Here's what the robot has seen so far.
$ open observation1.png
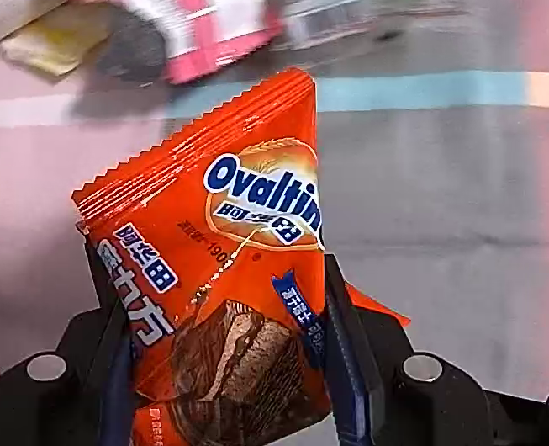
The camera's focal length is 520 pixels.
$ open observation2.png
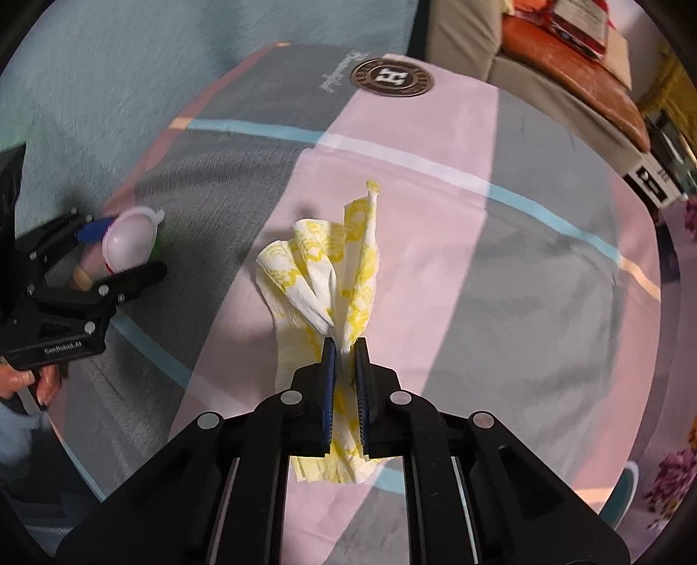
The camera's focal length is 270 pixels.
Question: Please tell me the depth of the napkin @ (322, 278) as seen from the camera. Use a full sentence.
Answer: The napkin @ (322, 278) has a depth from the camera of 13.3 centimeters.

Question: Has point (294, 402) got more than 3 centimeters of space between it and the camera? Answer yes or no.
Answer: yes

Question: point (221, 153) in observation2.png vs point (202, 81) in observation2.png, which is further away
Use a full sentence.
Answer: Between point (221, 153) in observation2.png and point (202, 81) in observation2.png, the greater distance from the camera belongs to point (202, 81) in observation2.png.

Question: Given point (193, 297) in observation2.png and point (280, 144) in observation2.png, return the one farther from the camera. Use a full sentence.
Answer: In terms of distance to the camera, between point (193, 297) in observation2.png and point (280, 144) in observation2.png the larger belongs to point (280, 144) in observation2.png.

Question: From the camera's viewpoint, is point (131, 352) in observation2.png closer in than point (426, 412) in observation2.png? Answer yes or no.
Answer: no

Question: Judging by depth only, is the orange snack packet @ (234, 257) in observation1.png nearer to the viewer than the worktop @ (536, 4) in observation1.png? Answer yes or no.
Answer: yes

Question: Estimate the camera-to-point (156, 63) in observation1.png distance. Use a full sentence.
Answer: The camera is separated from point (156, 63) in observation1.png by 17.9 centimeters.

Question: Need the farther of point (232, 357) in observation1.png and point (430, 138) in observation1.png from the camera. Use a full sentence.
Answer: For point (232, 357) in observation1.png versus point (430, 138) in observation1.png, the deeper object is point (430, 138) in observation1.png.

